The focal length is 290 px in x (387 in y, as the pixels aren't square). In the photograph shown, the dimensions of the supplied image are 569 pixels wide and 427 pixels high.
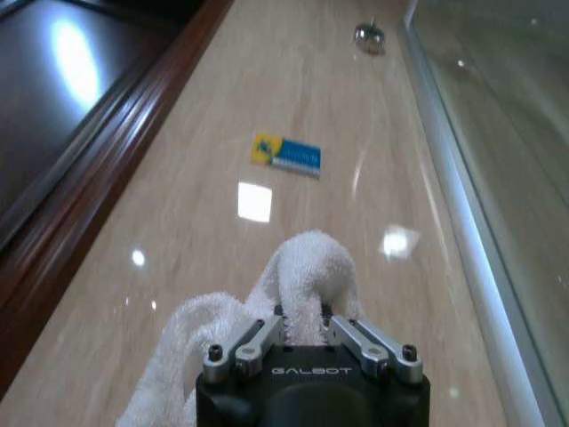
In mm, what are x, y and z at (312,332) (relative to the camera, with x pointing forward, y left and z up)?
(182, -16, -54)

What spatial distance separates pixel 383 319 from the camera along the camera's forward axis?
34.1 centimetres

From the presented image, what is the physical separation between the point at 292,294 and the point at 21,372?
0.836 feet

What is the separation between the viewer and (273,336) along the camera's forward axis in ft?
0.520

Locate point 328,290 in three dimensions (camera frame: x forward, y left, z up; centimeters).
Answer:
(20.6, -3.0, -3.9)

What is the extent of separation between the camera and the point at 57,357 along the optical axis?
0.267 m

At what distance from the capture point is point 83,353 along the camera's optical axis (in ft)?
0.891

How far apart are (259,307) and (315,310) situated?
0.141ft

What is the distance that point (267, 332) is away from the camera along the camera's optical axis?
15.3 centimetres

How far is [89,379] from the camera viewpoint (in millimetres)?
262

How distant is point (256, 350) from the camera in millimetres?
131

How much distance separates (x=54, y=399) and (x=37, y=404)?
12mm

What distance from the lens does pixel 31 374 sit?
0.257 meters

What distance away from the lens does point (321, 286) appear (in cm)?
20.3

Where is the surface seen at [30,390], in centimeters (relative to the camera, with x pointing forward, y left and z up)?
(25.1, 22.3, -11.4)
